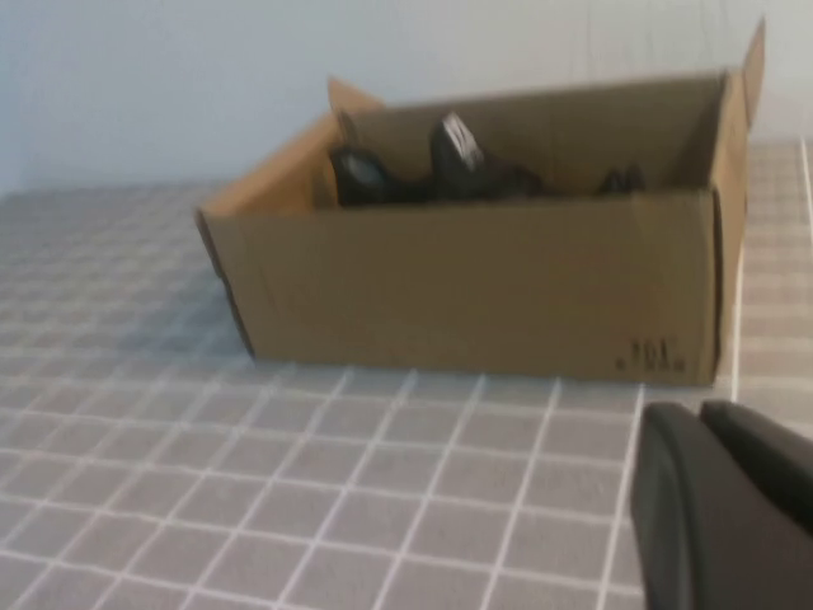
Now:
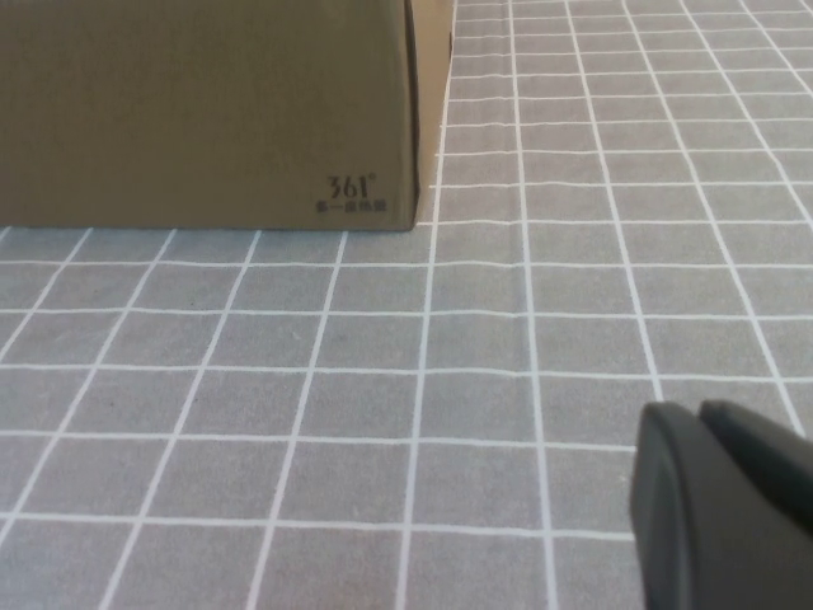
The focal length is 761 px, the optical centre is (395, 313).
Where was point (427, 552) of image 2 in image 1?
out of view
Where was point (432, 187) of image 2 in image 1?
[731, 346]
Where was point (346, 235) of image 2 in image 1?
[643, 388]
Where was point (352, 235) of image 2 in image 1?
[649, 388]
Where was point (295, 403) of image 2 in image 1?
[604, 553]
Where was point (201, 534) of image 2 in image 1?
out of view
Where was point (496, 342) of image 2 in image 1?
hidden
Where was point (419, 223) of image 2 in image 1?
[719, 377]
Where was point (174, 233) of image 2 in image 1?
[486, 378]
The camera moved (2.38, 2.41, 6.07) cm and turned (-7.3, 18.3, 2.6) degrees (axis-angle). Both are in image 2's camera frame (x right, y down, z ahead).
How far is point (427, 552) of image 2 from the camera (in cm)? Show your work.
Same point in image 1: out of view, so can't triangulate
Estimated depth ≈ 25.9 cm
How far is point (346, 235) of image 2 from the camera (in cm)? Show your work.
Same point in image 1: (643, 388)
Lens distortion: small
With the camera's turn undone = (643, 388) rotated by (7.3, -18.3, -2.6) degrees = (392, 283)
Disparity in y = 283 - 235 = 48 px
Pixels from centre = 283 - 313 = -30 px
Depth = (focal length × move down - pixels from centre × move ahead) / disparity = (761 × 2.41 - (-30) × 6.07) / 48 = (1834.01 - (-182.1)) / 48 = 2016.11 / 48 = 42.0 cm
